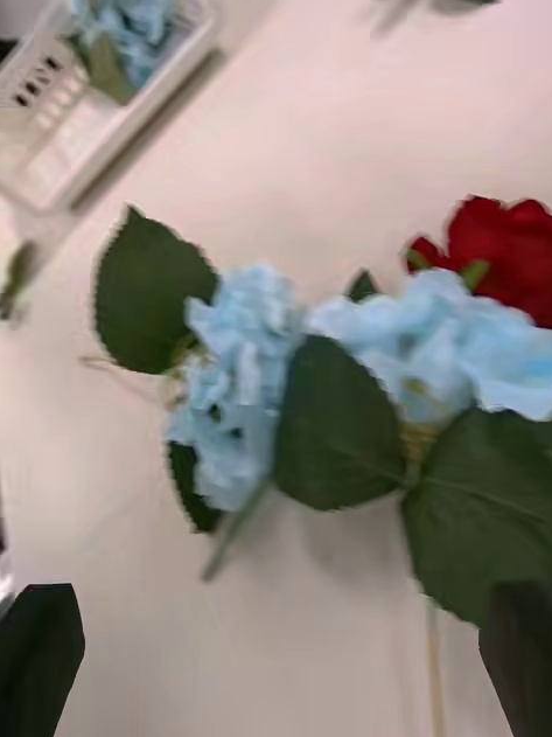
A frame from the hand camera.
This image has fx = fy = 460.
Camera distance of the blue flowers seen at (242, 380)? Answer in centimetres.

Approximately 25.5 cm.

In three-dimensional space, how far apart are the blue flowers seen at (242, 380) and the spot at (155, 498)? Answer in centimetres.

Around 17.2 cm.

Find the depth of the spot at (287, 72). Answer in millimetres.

Maybe 503 mm.

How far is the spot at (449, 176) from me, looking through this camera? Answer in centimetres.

The depth is 34.4 cm.

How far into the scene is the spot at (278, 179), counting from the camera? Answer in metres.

Approximately 0.442 m.

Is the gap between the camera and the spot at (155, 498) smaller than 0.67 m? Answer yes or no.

yes

